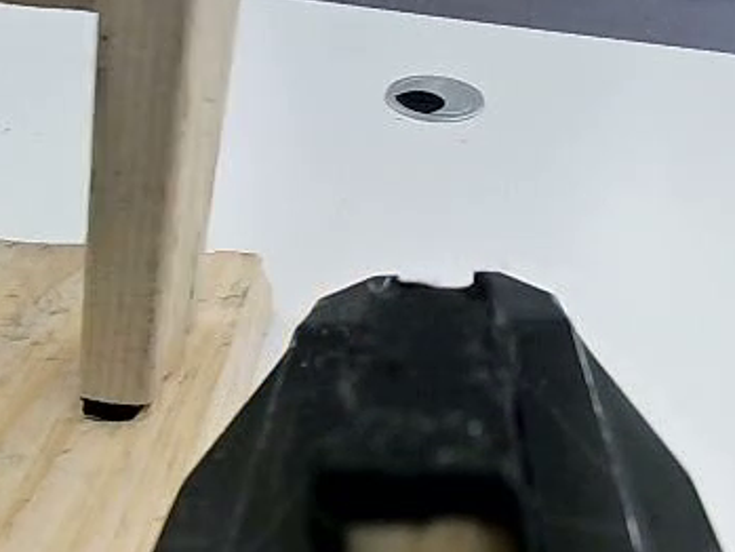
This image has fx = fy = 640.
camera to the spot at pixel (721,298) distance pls 24.4 cm
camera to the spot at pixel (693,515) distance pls 7.0 cm
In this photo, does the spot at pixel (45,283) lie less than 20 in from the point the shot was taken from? Yes
